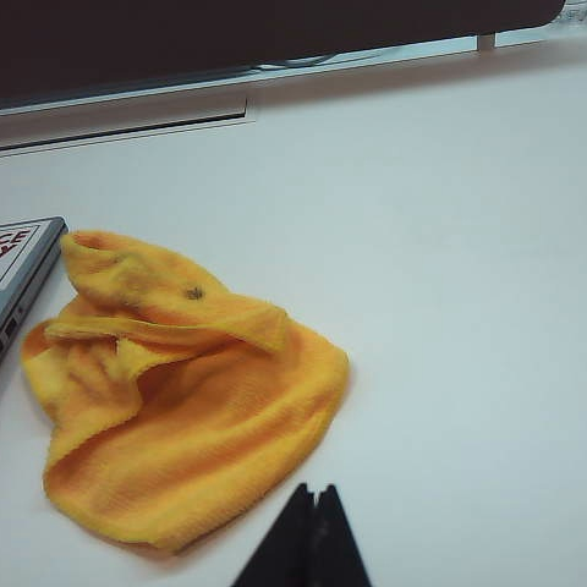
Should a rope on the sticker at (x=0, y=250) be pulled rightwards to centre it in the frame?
yes
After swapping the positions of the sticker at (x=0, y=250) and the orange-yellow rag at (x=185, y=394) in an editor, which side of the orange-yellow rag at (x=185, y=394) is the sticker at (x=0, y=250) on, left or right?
right
